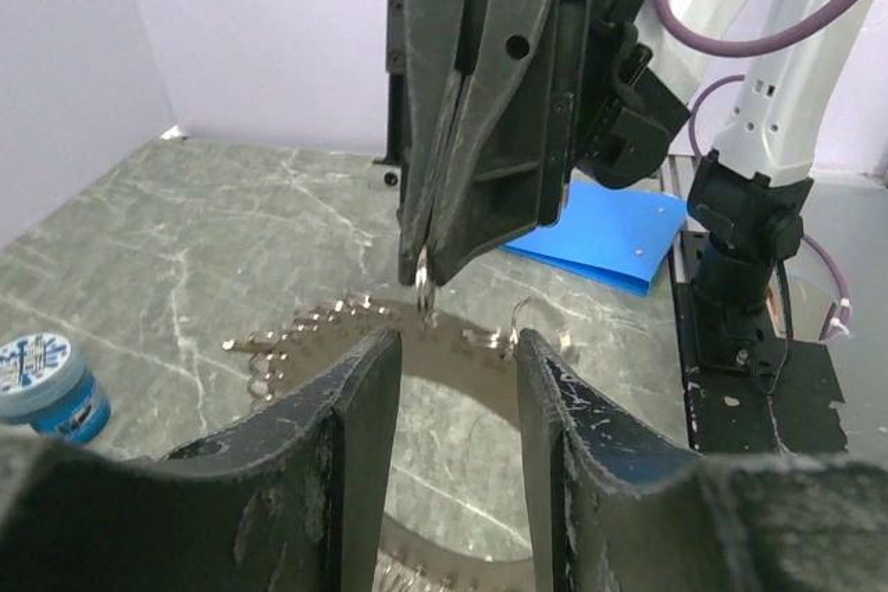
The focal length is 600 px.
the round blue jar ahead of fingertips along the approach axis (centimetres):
11
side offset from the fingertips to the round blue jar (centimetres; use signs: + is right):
-30
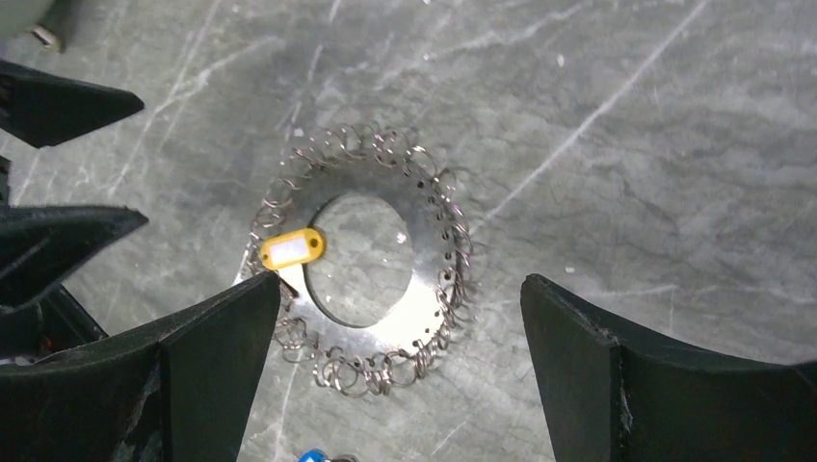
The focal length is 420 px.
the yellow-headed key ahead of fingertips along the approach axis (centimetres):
9
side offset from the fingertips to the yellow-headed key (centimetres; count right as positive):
-8
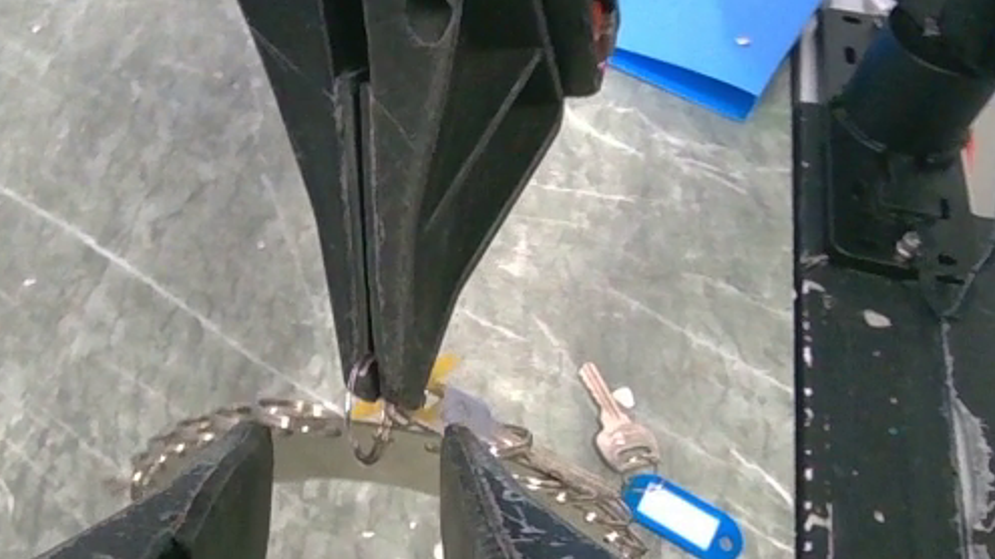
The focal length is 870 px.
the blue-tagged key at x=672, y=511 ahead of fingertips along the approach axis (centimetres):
8
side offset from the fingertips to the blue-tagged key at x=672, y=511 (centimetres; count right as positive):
12
